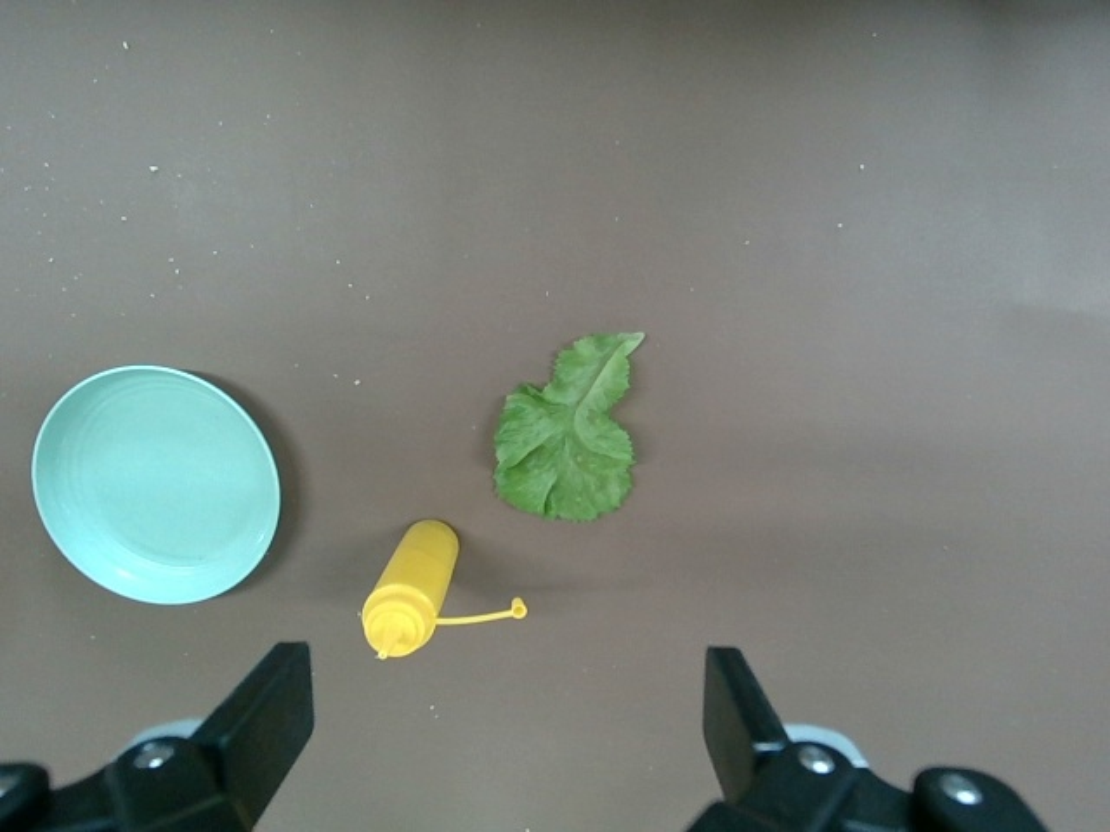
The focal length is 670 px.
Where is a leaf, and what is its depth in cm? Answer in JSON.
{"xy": [564, 455], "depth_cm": 54.5}
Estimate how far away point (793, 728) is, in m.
0.598
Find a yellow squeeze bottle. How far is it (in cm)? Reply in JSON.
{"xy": [403, 607], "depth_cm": 42.0}
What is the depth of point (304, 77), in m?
0.501
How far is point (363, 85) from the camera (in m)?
0.502
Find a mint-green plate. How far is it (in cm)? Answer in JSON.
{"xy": [151, 468], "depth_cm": 55.2}
